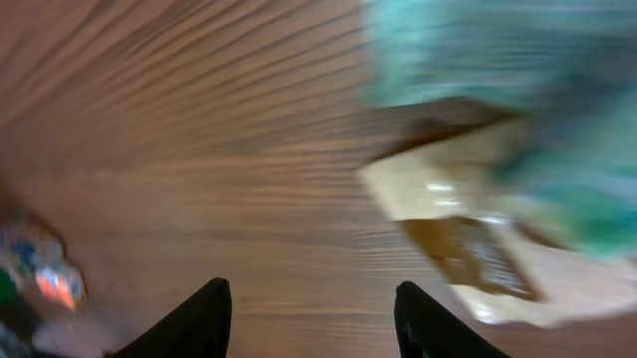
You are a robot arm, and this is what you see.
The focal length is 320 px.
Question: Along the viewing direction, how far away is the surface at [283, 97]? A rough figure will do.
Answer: Approximately 20 cm

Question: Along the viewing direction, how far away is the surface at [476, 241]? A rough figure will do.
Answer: Approximately 18 cm

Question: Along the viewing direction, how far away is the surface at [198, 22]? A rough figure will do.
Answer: Approximately 19 cm

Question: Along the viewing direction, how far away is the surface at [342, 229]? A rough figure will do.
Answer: Approximately 24 cm

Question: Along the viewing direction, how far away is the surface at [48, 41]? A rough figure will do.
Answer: Approximately 24 cm

